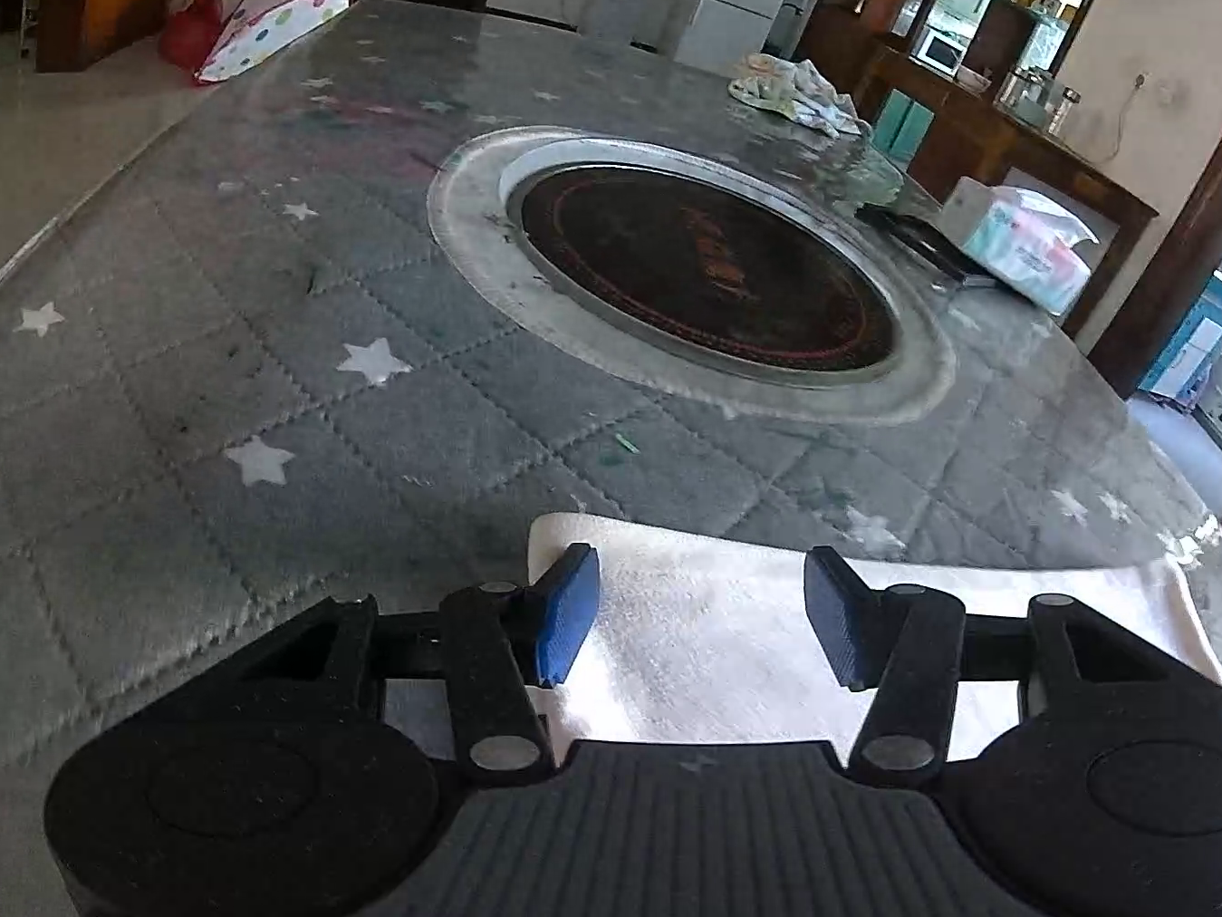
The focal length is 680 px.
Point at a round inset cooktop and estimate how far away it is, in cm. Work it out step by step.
Location: (685, 256)
Endpoints: (523, 194), (894, 342)
Apparent size = √((894 - 523)² + (342 - 194)²) = 399 px
Real size ≈ 22.6 cm
Depth = focal length · real size / apparent size = 680 · 22.6 / 399 = 38.5 cm
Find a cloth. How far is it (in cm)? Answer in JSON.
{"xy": [790, 89], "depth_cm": 76.7}
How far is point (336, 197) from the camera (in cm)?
28.1
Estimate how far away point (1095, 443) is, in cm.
37.3
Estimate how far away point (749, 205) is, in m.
0.467
